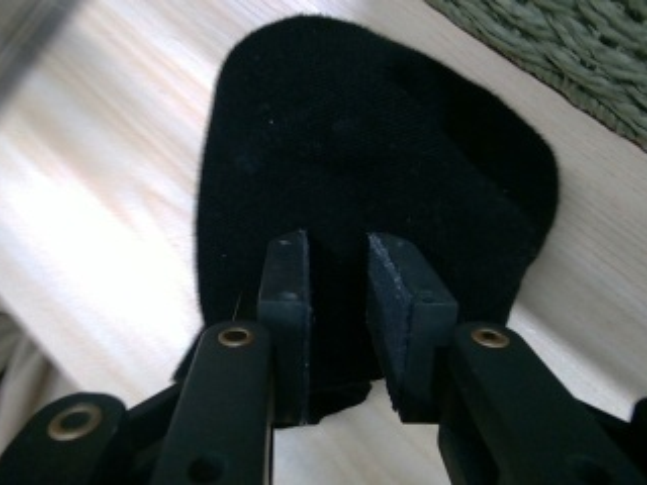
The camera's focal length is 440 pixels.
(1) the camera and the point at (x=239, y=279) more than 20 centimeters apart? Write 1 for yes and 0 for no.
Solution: 0
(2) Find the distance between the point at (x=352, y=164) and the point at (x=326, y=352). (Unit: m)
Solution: Straight line: 0.042 meters.
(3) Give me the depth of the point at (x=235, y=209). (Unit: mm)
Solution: The camera is 97 millimeters from the point at (x=235, y=209).
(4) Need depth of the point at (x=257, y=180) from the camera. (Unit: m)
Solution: Maybe 0.098 meters.
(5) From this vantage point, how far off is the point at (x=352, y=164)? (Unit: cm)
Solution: I'd estimate 9.8 centimeters.
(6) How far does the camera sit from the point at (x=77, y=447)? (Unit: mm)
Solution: The point at (x=77, y=447) sits about 50 millimeters away.
